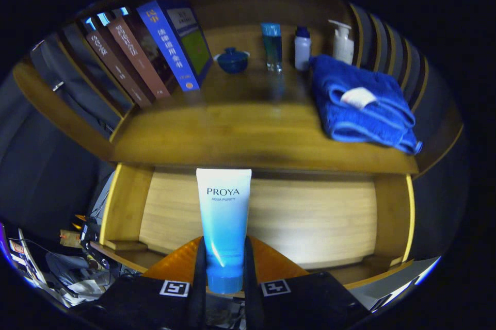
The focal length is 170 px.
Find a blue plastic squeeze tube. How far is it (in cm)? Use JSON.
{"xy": [223, 266], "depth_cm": 12.2}
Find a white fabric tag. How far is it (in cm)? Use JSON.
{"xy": [356, 96], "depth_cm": 13.6}
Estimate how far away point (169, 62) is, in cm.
22.5
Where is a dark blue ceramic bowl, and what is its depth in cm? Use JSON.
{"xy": [233, 60], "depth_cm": 25.2}
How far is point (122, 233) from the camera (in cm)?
25.2
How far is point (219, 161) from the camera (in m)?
0.216
